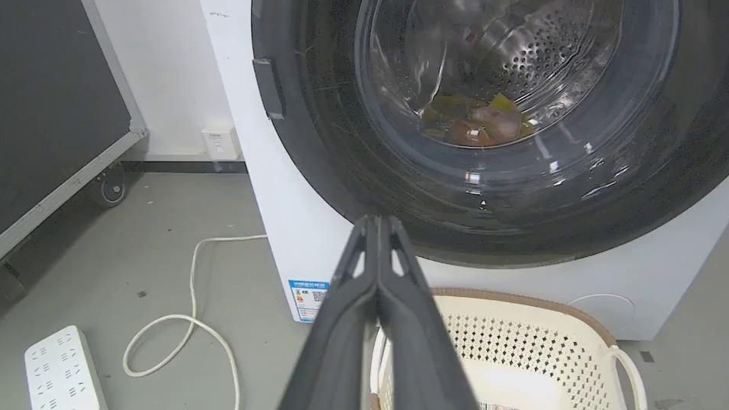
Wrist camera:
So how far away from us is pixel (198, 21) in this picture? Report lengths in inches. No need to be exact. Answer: approximately 37 in
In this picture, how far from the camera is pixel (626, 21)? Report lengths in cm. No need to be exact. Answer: approximately 34 cm
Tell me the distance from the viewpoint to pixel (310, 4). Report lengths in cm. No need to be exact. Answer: approximately 35 cm
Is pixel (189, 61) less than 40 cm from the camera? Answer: no
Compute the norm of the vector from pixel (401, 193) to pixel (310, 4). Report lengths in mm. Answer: approximately 221 mm
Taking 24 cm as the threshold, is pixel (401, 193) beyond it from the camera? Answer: yes
